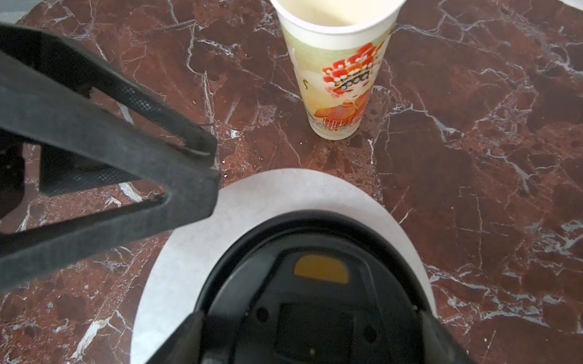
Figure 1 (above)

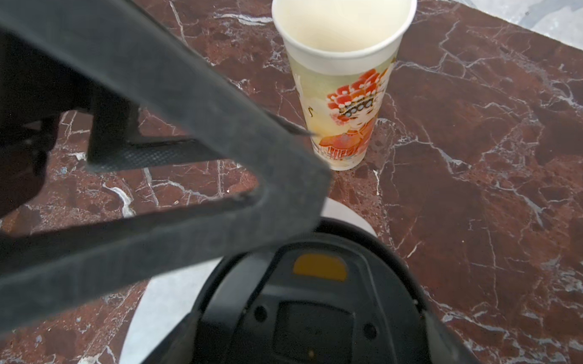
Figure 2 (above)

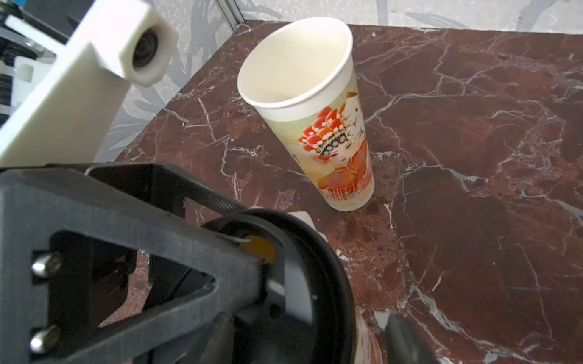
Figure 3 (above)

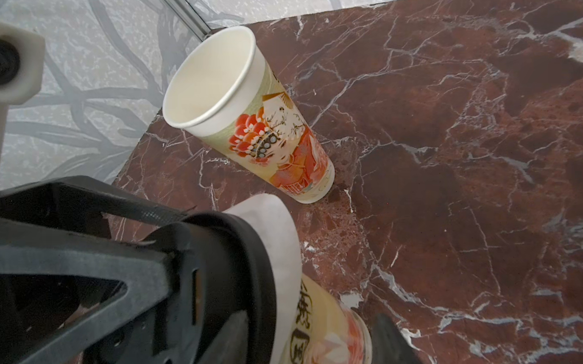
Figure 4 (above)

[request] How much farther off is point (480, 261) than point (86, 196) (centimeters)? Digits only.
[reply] 6
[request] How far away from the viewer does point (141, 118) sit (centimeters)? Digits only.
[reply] 68
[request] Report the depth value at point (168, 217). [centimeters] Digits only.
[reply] 16
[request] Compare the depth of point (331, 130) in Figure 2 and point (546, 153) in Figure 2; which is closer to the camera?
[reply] point (331, 130) in Figure 2
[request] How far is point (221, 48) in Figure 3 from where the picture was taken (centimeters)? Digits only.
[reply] 64
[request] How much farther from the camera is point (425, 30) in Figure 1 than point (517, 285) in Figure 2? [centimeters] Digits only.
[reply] 8
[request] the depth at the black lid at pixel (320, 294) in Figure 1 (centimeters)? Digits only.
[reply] 9
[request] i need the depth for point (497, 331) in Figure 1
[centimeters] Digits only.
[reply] 25
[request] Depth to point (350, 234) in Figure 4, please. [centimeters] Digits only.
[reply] 29
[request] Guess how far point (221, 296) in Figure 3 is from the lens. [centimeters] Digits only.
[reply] 10
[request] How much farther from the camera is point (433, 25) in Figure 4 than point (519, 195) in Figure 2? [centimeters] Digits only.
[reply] 6
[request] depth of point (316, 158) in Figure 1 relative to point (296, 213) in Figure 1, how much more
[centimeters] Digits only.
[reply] 20
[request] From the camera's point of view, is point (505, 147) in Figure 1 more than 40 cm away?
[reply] Nope.
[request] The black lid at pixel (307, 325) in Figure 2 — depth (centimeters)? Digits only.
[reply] 9
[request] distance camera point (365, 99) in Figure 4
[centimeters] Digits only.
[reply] 34
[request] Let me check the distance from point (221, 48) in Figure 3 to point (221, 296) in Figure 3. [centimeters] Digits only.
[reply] 64
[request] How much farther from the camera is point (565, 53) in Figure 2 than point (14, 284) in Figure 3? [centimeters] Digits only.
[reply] 24
